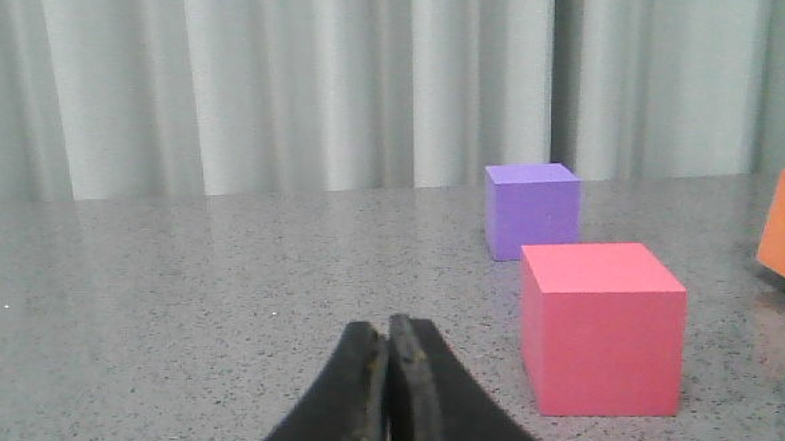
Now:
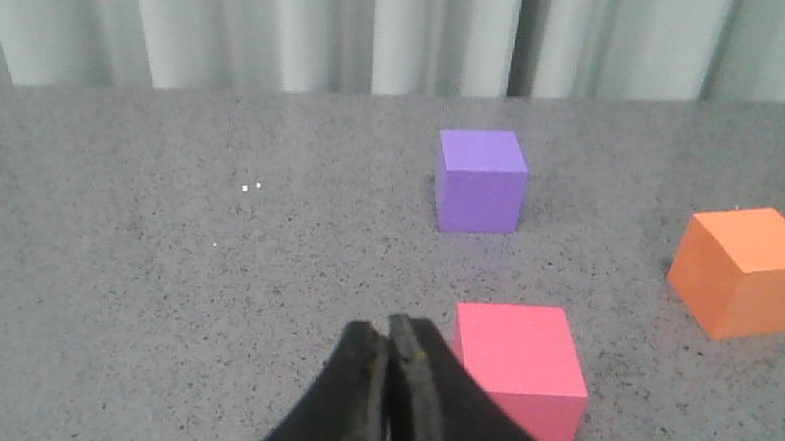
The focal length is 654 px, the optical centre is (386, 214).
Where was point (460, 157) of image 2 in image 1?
[508, 177]
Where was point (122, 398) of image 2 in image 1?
[152, 384]
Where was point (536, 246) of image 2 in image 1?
hidden
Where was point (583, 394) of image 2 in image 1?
[681, 290]
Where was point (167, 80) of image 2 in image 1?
[219, 189]
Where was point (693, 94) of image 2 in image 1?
[740, 169]
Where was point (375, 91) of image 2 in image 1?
[417, 185]
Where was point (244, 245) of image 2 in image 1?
[289, 278]
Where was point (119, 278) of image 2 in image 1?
[159, 304]
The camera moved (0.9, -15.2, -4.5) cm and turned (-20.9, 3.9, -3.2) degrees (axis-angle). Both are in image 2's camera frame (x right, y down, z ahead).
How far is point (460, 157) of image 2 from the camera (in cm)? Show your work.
In image 1: (508, 177)
Lens distortion: small
With the camera's turn undone = (508, 177) rotated by (20.9, -3.9, 3.2) degrees = (480, -71)
Shift in y = -71 - 157 = -228 px
Pixels from centre = -71 - 214 = -285 px
Depth = (focal length * move down - pixels from centre * move ahead) / shift = (654 * (-15.2) - (-285) * (-4.5)) / (-228) = (-9940.8 - 1282.5) / (-228) = -11223.3 / (-228) = 49.2 cm
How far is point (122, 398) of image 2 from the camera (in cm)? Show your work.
In image 1: (152, 384)
Lens distortion: small
With the camera's turn undone = (152, 384) rotated by (20.9, -3.9, 3.2) degrees = (104, 128)
Shift in y = 128 - 398 = -270 px
Pixels from centre = 128 - 214 = -86 px
Depth = (focal length * move down - pixels from centre * move ahead) / shift = (654 * (-15.2) - (-86) * (-4.5)) / (-270) = (-9940.8 - 387) / (-270) = -10327.8 / (-270) = 38.3 cm
